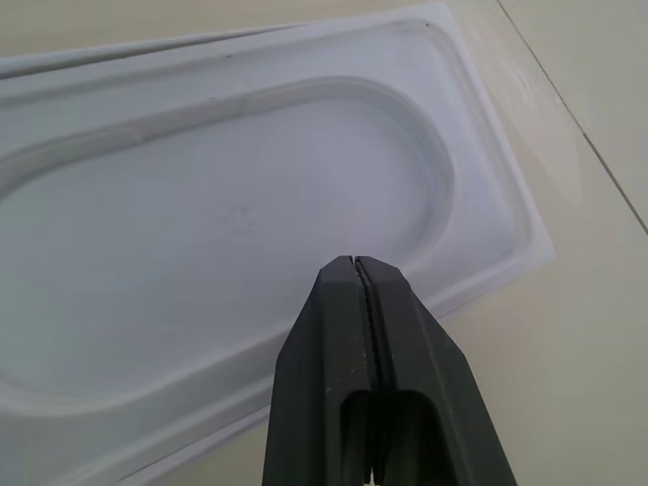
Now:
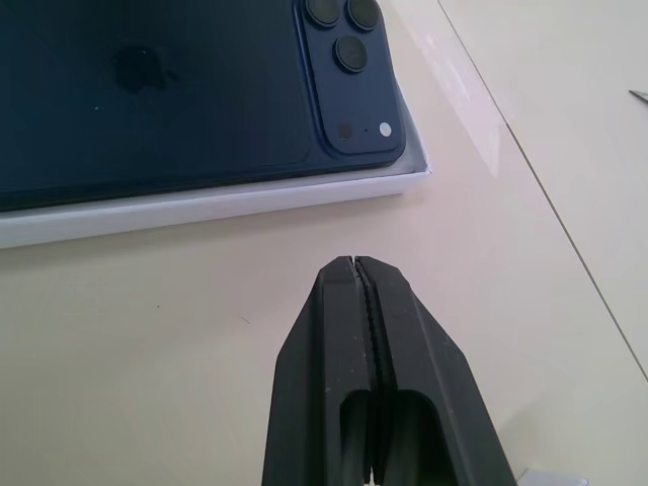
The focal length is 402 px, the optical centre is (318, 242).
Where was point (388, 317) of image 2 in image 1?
on the gripper
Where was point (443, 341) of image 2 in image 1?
on the gripper
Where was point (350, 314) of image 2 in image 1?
on the gripper
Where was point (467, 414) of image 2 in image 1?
on the gripper
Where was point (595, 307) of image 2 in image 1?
out of view
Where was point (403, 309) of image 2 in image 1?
on the gripper
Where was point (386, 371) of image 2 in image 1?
on the gripper
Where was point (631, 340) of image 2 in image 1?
out of view
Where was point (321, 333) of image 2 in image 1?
on the gripper
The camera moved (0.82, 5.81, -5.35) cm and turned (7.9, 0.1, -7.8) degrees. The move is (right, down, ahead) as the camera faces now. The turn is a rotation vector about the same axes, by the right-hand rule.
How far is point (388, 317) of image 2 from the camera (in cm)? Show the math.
Same point in image 1: it moves with the camera, so can't triangulate
Depth ≈ 6.9 cm
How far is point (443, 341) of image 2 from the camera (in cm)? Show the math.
Same point in image 1: it moves with the camera, so can't triangulate
Depth ≈ 6.9 cm
